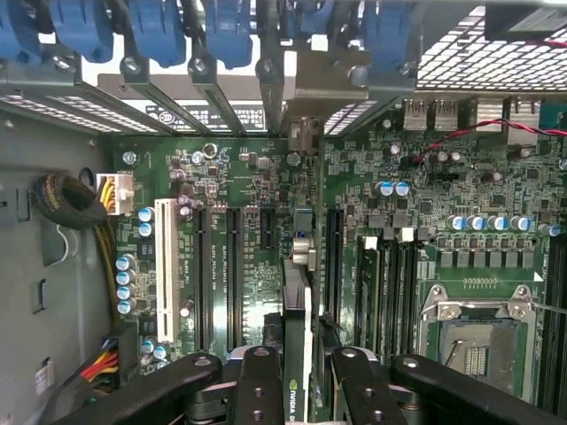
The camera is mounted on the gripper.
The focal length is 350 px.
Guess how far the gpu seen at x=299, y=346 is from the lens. 12.7 cm
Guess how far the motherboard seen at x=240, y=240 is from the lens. 21.7 cm
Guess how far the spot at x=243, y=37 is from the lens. 9.2 cm
